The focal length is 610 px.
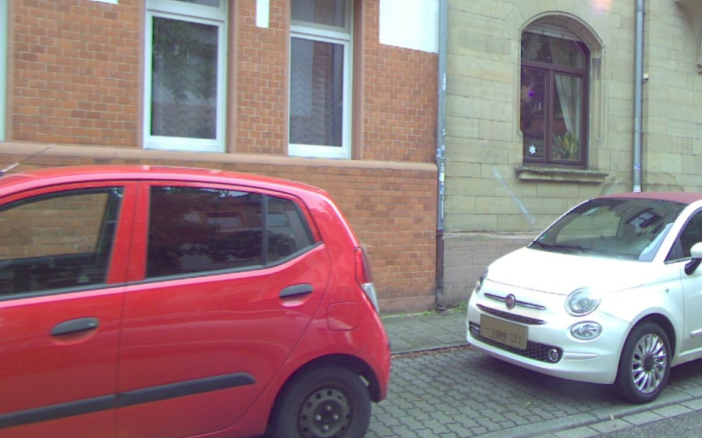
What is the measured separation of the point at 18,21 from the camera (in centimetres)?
567

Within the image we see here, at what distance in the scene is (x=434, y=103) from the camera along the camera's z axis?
7268mm

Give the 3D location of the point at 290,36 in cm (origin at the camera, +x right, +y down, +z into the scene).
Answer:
(-68, -204, 715)

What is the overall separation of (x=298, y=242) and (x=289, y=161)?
125 inches

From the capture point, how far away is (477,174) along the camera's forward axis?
7604 millimetres

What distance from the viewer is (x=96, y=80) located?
5910 mm

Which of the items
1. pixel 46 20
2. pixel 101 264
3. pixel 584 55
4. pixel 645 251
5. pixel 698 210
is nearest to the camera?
pixel 101 264

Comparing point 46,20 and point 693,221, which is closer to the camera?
point 693,221

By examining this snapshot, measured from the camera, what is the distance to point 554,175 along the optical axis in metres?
8.17

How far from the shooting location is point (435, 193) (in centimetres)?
732

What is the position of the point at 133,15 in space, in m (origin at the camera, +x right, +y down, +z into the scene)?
(-2.02, -1.85, 6.00)

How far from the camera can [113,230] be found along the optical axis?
2.95m

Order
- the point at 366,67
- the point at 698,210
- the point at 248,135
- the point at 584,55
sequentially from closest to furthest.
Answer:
the point at 698,210 < the point at 248,135 < the point at 366,67 < the point at 584,55

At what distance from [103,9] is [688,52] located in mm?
8201

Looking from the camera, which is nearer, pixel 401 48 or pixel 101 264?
pixel 101 264

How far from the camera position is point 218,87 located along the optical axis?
6.58 metres

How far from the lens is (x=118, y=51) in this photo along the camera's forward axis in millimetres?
5950

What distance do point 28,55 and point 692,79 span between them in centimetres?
889

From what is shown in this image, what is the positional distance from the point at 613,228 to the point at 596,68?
129 inches

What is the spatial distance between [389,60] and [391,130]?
78 centimetres

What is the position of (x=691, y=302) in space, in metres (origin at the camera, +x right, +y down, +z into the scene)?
(2.64, 0.63, 4.46)

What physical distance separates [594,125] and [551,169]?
115 centimetres

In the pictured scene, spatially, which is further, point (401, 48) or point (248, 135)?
point (401, 48)
